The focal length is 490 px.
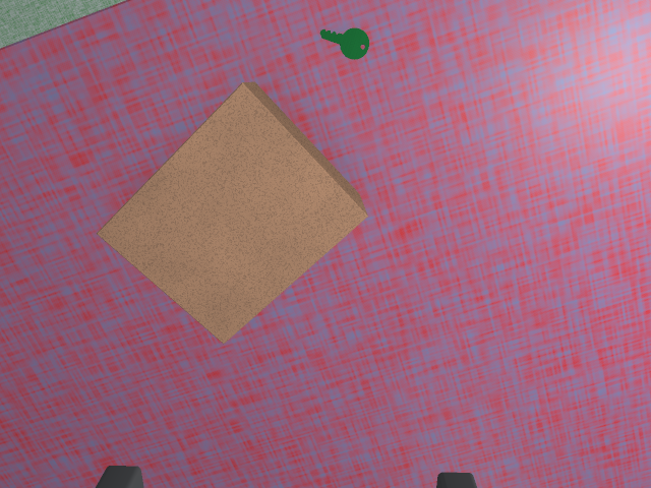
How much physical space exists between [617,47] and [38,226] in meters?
0.565

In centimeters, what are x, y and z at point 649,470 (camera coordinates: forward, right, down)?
(58.8, 39.2, 27.4)

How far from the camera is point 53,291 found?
19.59 inches

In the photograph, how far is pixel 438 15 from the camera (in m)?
0.422

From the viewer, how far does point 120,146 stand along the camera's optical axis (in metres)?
0.452

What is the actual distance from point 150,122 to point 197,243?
0.438 feet

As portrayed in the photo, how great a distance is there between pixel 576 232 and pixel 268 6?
36.4cm

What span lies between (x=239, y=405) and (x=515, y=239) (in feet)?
1.139

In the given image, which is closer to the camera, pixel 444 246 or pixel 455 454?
pixel 444 246

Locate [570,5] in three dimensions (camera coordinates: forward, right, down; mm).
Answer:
(422, 212, -207)

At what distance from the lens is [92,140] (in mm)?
450

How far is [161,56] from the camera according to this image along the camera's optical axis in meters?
0.428

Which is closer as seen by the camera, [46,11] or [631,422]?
[631,422]

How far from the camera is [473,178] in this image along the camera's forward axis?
1.538ft

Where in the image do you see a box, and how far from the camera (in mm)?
(235, 214), 391 mm

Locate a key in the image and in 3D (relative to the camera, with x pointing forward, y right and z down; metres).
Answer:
(349, 42), at (0.425, 0.021, -0.176)

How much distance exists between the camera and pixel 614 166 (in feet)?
1.534

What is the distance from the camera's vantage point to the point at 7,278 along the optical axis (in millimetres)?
492

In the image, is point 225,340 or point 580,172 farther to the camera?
point 580,172
